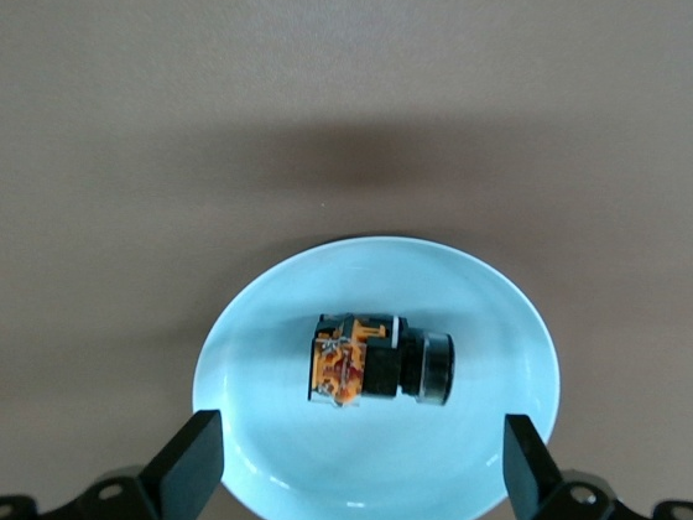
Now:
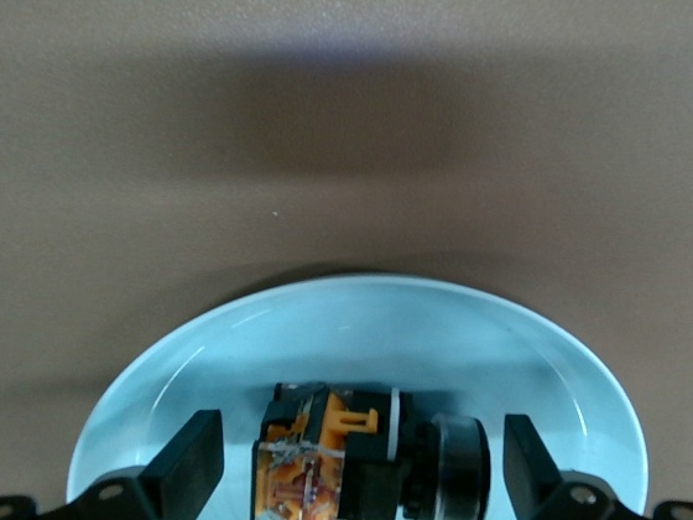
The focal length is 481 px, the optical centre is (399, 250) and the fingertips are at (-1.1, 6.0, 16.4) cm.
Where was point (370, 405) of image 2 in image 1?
[380, 322]
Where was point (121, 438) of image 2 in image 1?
[223, 352]
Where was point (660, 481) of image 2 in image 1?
[567, 386]
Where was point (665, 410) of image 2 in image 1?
[569, 336]
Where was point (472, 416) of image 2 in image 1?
[445, 332]
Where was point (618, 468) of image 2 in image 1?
[538, 374]
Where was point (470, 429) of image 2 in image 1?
[443, 340]
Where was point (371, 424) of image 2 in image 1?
[381, 333]
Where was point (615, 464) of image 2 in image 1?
[537, 372]
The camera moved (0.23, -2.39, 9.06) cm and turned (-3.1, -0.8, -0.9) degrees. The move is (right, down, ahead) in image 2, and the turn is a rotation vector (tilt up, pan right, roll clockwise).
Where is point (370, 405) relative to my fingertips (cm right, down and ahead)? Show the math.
In image 1: (380, 322)
Lens distortion: small
With the camera's turn undone = (380, 322) rotated by (3.1, 0.8, 0.9) degrees = (386, 295)
Parallax in y = 295 - 405 = -110 px
Pixels from centre = 295 - 250 = 45 px
Depth = (focal length * move down - pixels from centre * move ahead) / parallax = (481 * (-2.39) - 45 * 9.06) / (-110) = (-1149.59 - 407.7) / (-110) = -1557.29 / (-110) = 14.2 cm
Right of the camera = (x - centre x) * depth / focal length = (370 - 399) * 14.2 / 481 = -0.9 cm
Down from the camera = (y - centre y) * depth / focal length = (405 - 250) * 14.2 / 481 = 4.6 cm
Offset = (right, down, depth) - fingertips = (-0.9, 4.6, 14.2) - (-1.1, 6.0, 16.4) = (0.2, -1.4, -2.2) cm
Would closing now pinch that exact spot? maybe
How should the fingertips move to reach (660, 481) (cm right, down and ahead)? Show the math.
In image 1: (567, 386)
Lens distortion: small
With the camera's turn undone = (567, 386) rotated by (3.1, 0.8, 0.9) degrees = (570, 362)
Parallax in y = 362 - 481 = -119 px
Pixels from centre = 362 - 250 = 112 px
Depth = (focal length * move down - pixels from centre * move ahead) / parallax = (481 * (-2.39) - 112 * 9.06) / (-119) = (-1149.59 - 1014.72) / (-119) = -2164.31 / (-119) = 18.2 cm
Right of the camera = (x - centre x) * depth / focal length = (660 - 399) * 18.2 / 481 = 9.9 cm
Down from the camera = (y - centre y) * depth / focal length = (481 - 250) * 18.2 / 481 = 8.7 cm
Offset = (right, down, depth) - fingertips = (9.9, 8.7, 18.2) - (-1.1, 6.0, 16.4) = (11.0, 2.7, 1.8) cm
Would closing now pinch that exact spot? no
